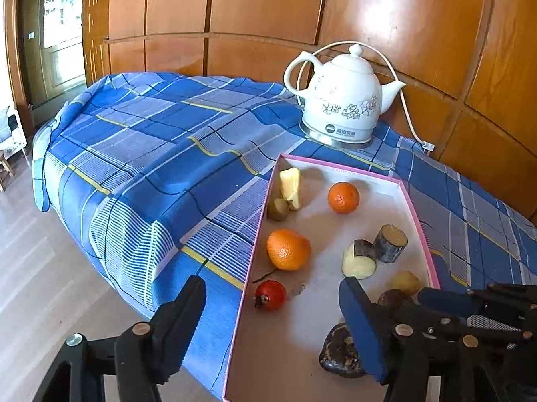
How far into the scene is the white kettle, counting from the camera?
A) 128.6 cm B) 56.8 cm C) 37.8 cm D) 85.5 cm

C

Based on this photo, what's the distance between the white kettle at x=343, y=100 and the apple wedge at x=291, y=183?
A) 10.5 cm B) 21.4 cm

B

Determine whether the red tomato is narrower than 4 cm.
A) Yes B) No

A

